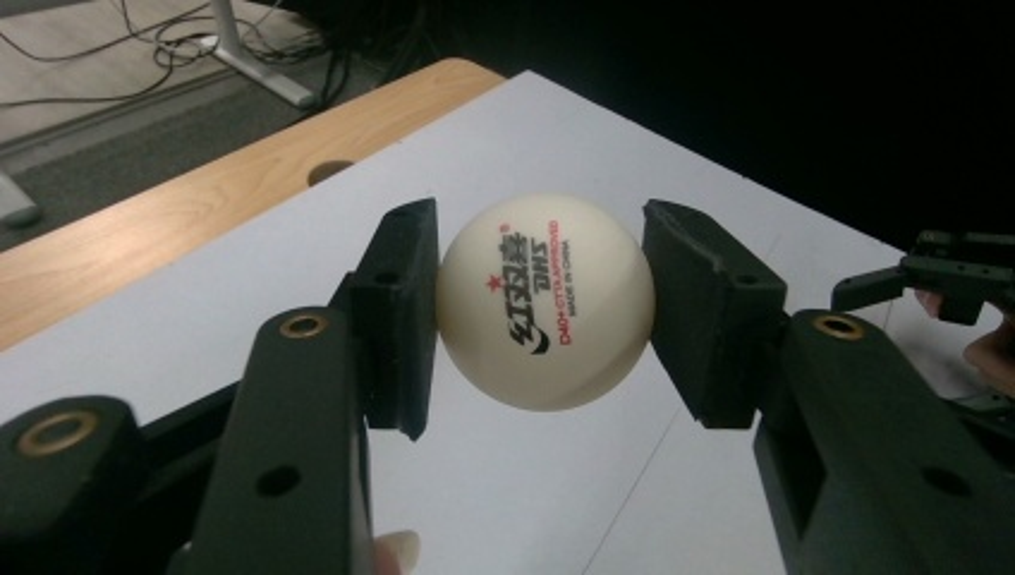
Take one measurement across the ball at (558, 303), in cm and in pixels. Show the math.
Actual size ≈ 4.3 cm
Endpoints: (439, 303), (652, 303)
Size in pixels = 652 - 439 = 213 px
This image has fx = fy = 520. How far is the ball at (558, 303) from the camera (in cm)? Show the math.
Distance from the camera = focal length · actual size / size in pixels = 520 · 4.3 / 213 = 10.5 cm
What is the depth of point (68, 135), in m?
1.432
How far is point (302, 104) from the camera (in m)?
1.657
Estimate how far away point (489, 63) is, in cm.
150.6
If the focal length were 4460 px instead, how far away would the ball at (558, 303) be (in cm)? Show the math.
Distance from the camera = focal length · actual size / size in pixels = 4460 · 4.3 / 213 = 90.0 cm
